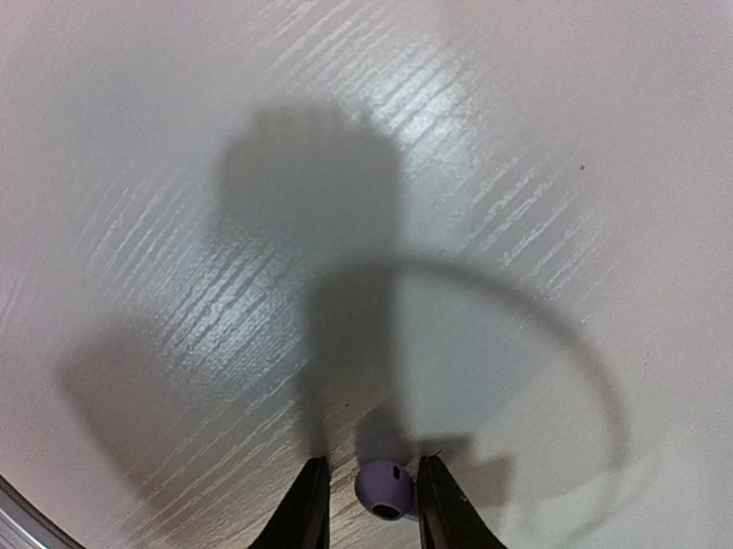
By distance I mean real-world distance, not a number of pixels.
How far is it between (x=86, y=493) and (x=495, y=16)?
0.621 feet

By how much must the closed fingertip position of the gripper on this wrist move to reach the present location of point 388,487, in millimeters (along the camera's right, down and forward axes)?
(4, 0, -8)

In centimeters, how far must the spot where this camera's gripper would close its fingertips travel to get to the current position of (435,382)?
3.1

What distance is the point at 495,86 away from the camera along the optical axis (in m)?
0.070

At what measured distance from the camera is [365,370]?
86 mm

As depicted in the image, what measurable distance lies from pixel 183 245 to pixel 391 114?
5.1 centimetres

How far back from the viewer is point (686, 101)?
70 mm

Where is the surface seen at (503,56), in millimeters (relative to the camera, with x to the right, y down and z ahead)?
(28, -45, 69)

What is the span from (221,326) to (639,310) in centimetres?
10.3

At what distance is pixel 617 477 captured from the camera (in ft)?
0.331

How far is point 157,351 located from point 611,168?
4.54 inches

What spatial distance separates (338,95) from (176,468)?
0.107m

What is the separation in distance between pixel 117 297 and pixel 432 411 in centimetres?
8.1

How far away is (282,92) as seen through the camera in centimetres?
7.0

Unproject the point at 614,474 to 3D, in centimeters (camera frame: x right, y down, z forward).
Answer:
(8.2, 6.7, 10.0)

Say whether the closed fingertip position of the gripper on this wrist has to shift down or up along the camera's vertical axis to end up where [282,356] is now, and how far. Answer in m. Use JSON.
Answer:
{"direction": "up", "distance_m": 0.034}

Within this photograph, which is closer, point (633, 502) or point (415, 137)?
point (415, 137)

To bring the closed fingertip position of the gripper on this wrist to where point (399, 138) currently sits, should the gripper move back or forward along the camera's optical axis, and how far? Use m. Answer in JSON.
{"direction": "back", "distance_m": 0.020}

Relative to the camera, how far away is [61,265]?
7.9 cm

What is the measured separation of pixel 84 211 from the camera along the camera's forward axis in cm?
7.5

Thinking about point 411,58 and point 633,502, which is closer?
point 411,58

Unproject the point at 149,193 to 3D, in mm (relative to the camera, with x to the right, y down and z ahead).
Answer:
(-48, -17, 75)

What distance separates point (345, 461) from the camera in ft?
0.307

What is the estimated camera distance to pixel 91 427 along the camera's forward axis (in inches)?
3.61
